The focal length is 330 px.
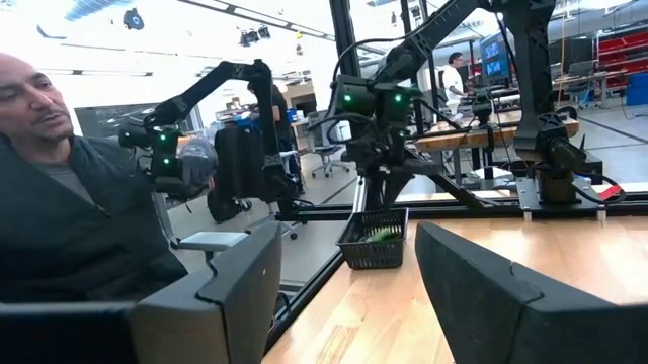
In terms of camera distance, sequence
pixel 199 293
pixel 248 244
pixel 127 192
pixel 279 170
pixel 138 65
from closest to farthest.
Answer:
1. pixel 199 293
2. pixel 248 244
3. pixel 127 192
4. pixel 279 170
5. pixel 138 65

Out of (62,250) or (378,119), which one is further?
(62,250)

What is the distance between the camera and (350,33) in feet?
2.27

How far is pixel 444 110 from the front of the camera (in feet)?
7.59

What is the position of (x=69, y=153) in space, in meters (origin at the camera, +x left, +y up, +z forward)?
(0.501, 0.054, 0.649)

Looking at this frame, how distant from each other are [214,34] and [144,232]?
4.52m

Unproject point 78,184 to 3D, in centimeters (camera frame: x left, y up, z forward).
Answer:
(48.6, -0.8, 65.3)

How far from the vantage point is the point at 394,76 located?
1.683ft

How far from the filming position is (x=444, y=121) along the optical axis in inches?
85.11

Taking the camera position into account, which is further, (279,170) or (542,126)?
(279,170)

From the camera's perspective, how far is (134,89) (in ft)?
13.38

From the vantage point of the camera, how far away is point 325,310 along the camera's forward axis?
452 millimetres

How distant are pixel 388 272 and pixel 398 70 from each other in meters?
0.32

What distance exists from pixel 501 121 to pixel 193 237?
1.63m

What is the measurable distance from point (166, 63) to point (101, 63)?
724 mm

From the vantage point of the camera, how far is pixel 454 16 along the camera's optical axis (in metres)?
0.51

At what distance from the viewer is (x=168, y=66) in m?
4.30

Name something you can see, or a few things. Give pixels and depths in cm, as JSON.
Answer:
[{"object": "person", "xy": [61, 202], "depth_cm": 62.0}]
